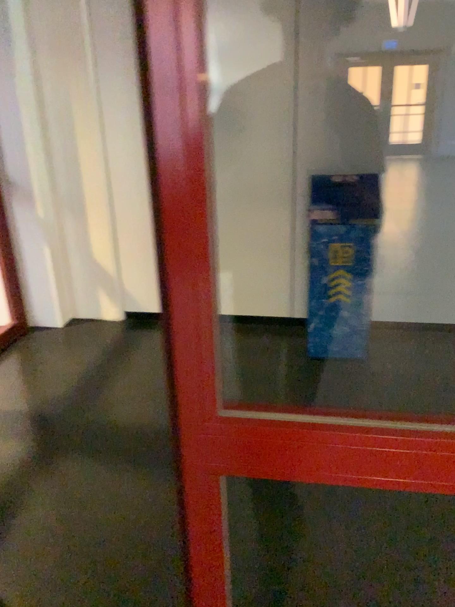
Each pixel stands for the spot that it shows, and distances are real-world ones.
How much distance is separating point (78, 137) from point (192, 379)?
3024 mm

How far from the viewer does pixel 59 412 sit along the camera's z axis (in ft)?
8.75

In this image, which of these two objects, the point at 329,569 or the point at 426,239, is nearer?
the point at 329,569

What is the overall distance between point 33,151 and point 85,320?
1.25 m

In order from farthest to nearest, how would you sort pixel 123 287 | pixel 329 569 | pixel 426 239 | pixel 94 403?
pixel 123 287
pixel 426 239
pixel 94 403
pixel 329 569

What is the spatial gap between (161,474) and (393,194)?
2.15 m

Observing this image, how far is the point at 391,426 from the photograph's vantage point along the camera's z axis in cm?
69

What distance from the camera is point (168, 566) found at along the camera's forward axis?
5.79 feet

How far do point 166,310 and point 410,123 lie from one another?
2.75m

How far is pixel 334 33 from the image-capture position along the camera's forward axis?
2.81m

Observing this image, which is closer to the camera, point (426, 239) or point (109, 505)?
point (109, 505)

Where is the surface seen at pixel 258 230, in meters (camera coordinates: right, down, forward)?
(0.10, -0.20, 1.55)

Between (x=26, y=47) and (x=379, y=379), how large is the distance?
290cm

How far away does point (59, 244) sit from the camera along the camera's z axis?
3.61 m

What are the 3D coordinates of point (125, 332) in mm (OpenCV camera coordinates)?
(-714, 248, 3590)

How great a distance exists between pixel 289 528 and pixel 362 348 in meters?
1.41

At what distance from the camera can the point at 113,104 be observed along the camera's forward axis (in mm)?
3234

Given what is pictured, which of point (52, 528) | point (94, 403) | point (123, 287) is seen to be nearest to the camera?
point (52, 528)

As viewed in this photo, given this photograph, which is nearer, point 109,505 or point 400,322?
point 109,505

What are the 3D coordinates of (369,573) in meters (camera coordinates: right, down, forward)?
(0.49, 0.95, 1.74)

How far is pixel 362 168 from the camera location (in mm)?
1401

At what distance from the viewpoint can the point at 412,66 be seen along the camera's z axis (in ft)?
9.46

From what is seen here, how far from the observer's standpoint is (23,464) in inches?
90.1
